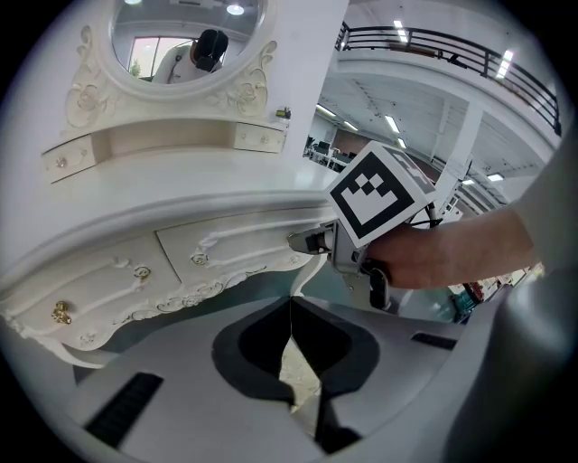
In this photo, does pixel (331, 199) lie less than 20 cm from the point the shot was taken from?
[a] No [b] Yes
b

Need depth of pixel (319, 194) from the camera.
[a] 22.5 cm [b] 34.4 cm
a

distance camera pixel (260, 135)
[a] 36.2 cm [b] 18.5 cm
a

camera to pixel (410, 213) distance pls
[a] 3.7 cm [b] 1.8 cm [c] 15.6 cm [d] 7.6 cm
d

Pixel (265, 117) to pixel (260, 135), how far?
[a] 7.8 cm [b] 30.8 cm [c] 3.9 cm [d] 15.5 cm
d

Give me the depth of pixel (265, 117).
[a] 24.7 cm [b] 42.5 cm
b

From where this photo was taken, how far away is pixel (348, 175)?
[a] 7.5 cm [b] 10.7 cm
b

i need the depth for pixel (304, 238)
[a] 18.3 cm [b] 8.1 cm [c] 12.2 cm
a

